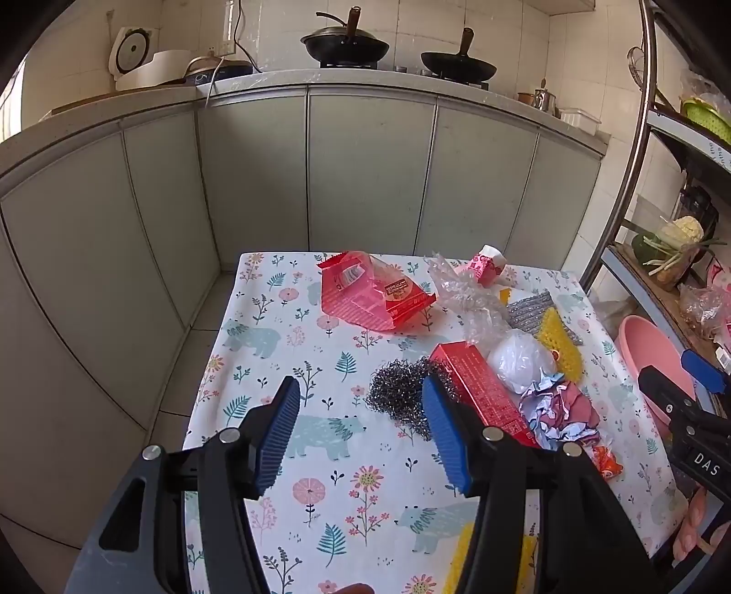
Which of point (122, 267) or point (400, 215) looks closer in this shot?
point (122, 267)

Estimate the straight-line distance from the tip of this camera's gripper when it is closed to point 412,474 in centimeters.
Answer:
10.5

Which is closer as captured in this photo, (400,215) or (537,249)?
(400,215)

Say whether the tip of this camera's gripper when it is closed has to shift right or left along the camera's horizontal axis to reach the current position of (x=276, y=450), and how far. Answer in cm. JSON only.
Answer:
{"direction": "left", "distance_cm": 2.8}

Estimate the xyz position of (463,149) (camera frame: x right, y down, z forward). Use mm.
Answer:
(331, -530, 780)

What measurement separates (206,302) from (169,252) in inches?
12.65

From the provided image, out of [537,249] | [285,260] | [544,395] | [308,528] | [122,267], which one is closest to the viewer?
[308,528]

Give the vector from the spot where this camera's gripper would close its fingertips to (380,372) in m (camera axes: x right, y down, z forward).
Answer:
(0.013, 0.011, 0.074)

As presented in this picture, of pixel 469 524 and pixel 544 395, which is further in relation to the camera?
pixel 544 395

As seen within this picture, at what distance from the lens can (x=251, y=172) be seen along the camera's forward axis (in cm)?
79.9

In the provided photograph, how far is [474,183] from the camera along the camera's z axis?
0.864 m

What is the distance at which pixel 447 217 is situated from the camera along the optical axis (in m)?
0.957

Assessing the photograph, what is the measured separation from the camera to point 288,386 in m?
0.104

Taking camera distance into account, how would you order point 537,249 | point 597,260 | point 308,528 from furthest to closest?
point 537,249 > point 597,260 > point 308,528

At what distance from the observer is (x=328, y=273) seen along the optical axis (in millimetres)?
306

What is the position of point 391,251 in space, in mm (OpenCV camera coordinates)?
(107, -223, 1059)

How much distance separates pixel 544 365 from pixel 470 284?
106mm

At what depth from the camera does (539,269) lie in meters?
0.379

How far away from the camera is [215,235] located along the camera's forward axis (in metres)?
0.945

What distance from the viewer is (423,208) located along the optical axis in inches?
36.72

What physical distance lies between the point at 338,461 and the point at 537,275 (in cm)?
38.1

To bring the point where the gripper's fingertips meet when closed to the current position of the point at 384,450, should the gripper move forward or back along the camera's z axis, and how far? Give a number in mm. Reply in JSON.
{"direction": "forward", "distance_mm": 63}

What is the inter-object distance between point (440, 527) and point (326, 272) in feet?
0.870

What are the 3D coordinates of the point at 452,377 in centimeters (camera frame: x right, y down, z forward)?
(7.3, 5.5, 21.9)

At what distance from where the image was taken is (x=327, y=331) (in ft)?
0.914

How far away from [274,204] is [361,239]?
0.340m

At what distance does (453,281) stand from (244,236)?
92.0 cm
